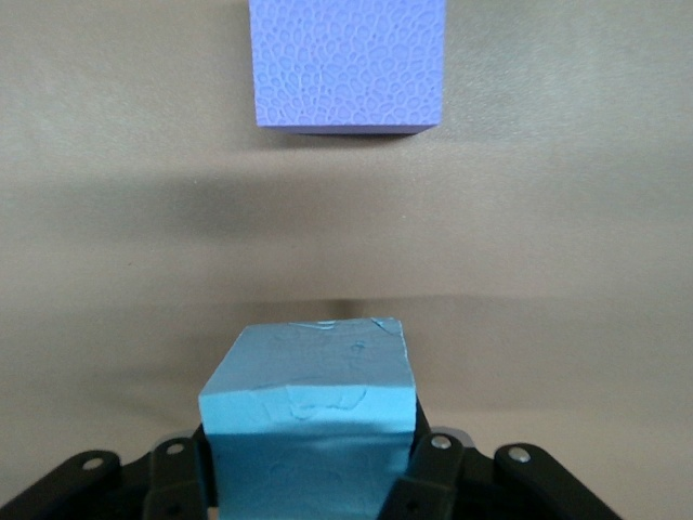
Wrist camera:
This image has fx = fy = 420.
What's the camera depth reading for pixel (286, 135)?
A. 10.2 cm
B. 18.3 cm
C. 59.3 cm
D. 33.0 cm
B
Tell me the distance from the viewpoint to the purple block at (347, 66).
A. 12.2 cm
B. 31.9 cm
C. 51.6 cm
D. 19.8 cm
A
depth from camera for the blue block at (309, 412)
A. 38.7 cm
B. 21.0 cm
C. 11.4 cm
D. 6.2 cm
C
